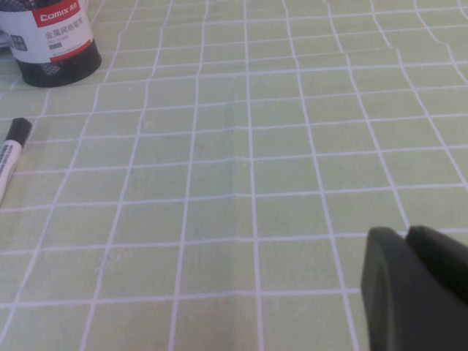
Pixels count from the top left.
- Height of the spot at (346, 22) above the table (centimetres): 0.0
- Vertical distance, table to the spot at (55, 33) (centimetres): 5.3
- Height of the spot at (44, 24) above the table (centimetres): 6.4
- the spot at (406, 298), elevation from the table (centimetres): 14.4
